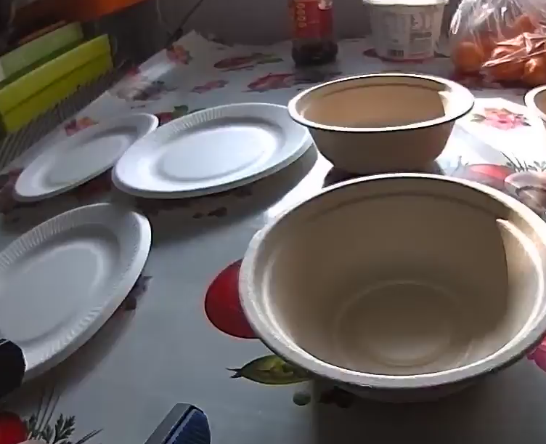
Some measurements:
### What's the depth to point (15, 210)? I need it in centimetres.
Depth: 42.9 centimetres.

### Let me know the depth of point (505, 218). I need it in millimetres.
Looks like 186 millimetres.

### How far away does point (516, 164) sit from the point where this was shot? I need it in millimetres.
298 millimetres, roughly.

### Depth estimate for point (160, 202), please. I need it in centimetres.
The camera is 35.1 centimetres from point (160, 202).

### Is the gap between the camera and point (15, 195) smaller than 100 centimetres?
yes

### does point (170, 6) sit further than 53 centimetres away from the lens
yes

